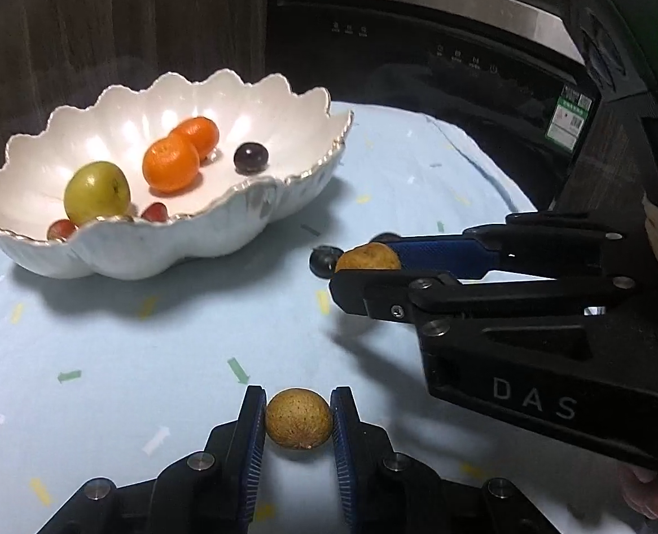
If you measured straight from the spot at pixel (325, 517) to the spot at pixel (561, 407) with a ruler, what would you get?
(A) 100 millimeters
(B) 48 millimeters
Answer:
A
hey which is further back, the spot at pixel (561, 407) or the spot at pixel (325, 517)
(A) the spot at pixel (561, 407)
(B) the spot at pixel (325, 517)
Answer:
B
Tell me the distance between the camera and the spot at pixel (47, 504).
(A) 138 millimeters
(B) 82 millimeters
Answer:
B
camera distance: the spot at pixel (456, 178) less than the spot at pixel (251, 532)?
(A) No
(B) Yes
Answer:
A
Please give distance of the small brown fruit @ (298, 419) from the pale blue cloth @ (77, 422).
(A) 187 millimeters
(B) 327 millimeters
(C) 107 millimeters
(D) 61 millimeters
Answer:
C
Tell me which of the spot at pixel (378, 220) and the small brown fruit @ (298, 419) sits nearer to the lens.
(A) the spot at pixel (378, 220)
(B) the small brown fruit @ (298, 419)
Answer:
B
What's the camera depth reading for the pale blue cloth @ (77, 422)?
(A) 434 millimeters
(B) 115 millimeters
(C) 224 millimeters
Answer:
B
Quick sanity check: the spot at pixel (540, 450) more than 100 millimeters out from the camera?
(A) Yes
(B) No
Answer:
A
